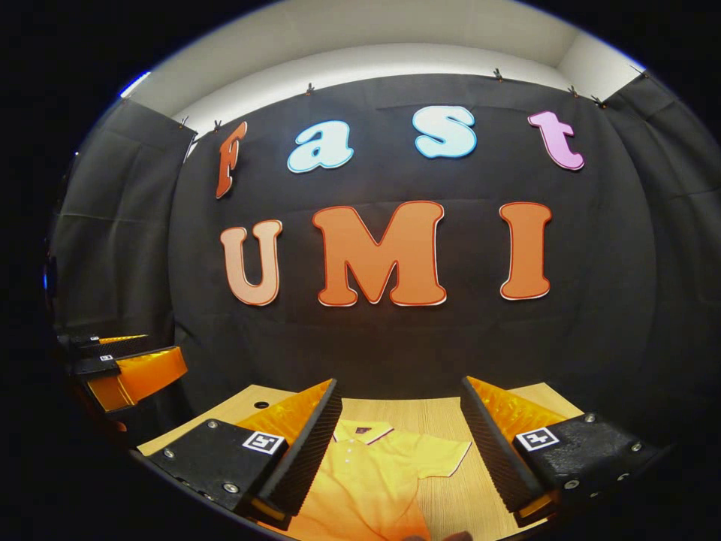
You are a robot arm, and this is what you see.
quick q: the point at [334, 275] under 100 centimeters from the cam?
Yes

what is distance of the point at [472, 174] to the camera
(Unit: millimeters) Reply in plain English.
The point at [472, 174] has a depth from the camera of 569 millimeters.

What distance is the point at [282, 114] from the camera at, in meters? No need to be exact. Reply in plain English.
The point at [282, 114] has a depth from the camera of 0.72 meters.

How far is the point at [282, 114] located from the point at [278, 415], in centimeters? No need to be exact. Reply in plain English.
The estimated distance from the point at [278, 415] to the point at [282, 114] is 103 centimeters.

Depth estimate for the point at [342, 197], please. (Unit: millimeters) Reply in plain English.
The point at [342, 197] is at a depth of 652 millimeters.

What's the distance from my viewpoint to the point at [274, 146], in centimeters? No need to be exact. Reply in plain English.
The point at [274, 146] appears at a camera distance of 71 centimeters.

